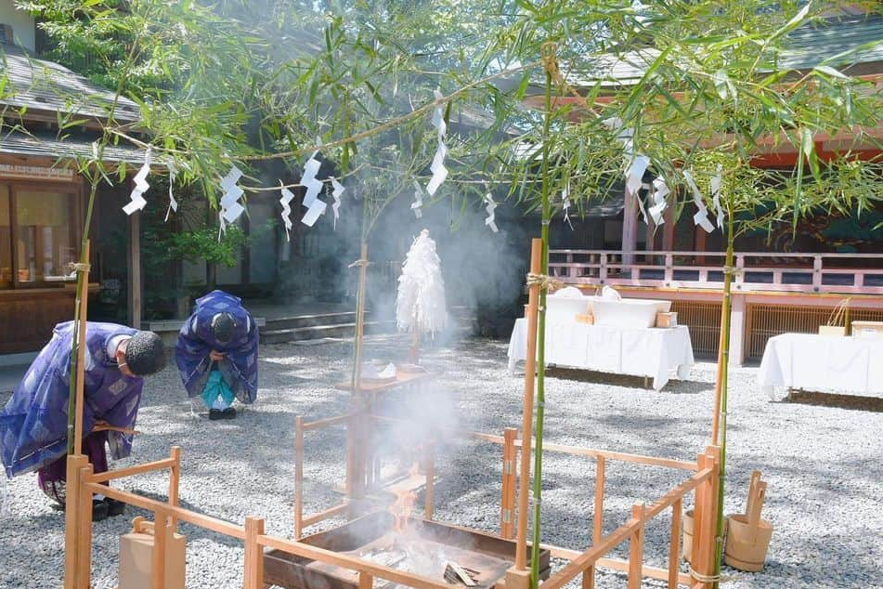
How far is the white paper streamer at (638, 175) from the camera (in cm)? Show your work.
Opposite edges: (645, 155), (629, 194)
Real span: about 10.4 cm
Span in pixels = sqrt((645 - 629)^2 + (194 - 155)^2) = 42 px
Focal length: about 800 px
Distance = focal length * real span / span in pixels = 800 * 10.4 / 42 = 198.1 cm
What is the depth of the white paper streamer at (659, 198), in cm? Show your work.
Opposite edges: (663, 178), (655, 225)
Real span: about 14.5 cm
Span in pixels = sqrt((663 - 655)^2 + (225 - 178)^2) = 48 px
Distance = focal length * real span / span in pixels = 800 * 14.5 / 48 = 241.7 cm
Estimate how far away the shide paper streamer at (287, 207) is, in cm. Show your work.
Opposite edges: (281, 181), (289, 241)
Real span: about 22.6 cm
Span in pixels = sqrt((289 - 281)^2 + (241 - 181)^2) = 61 px
Distance = focal length * real span / span in pixels = 800 * 22.6 / 61 = 296.4 cm
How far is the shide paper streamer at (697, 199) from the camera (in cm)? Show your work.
Opposite edges: (683, 170), (708, 233)
Real span: about 20.9 cm
Span in pixels = sqrt((708 - 683)^2 + (233 - 170)^2) = 68 px
Distance = focal length * real span / span in pixels = 800 * 20.9 / 68 = 245.9 cm
